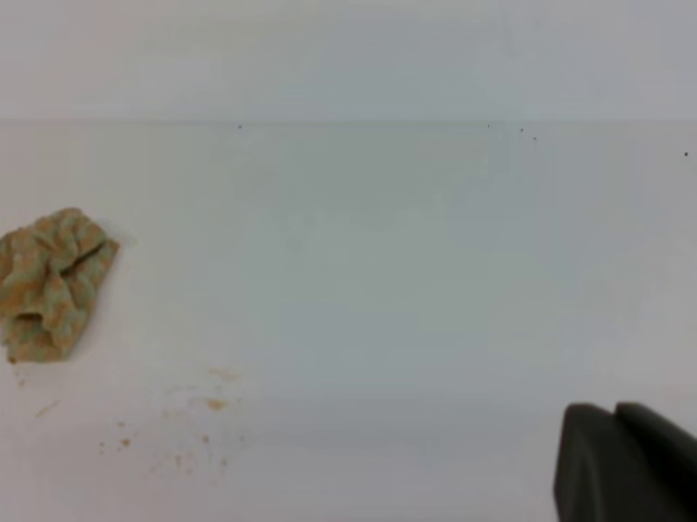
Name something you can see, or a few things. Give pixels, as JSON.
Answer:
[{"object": "rag", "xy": [49, 283]}]

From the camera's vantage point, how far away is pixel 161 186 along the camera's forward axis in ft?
1.105

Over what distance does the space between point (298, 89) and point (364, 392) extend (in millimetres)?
193

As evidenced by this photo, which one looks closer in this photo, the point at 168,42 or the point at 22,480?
the point at 22,480

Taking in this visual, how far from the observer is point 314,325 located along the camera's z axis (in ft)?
0.883

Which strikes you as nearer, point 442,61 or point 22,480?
point 22,480

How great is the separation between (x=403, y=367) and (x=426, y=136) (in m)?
0.155

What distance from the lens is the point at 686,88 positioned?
1.155ft

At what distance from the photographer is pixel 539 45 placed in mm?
344

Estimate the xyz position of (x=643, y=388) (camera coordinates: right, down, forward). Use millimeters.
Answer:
(111, 39, 243)

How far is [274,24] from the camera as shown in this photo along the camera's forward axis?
0.347m

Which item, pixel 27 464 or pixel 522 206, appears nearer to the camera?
pixel 27 464

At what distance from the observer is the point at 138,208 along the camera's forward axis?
326 mm

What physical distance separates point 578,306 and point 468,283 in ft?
0.147

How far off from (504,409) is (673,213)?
0.142 meters

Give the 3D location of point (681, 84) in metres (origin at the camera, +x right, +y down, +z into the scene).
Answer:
(0.181, -0.103, 0.351)

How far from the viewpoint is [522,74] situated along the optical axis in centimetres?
35.4

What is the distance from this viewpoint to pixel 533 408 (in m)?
0.239
